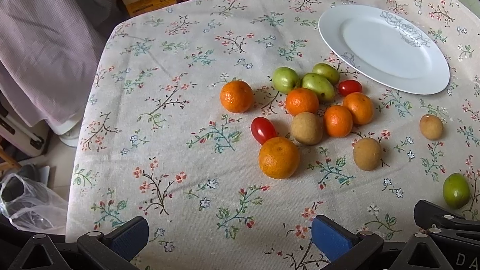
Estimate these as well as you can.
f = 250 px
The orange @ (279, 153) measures 1.3 inches across.
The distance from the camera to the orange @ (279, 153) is 7.6 inches.
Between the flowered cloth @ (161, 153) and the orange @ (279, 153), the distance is 4.5 inches.
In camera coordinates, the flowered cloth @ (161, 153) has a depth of 9.4 inches.
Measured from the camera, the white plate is 11.1 inches away.
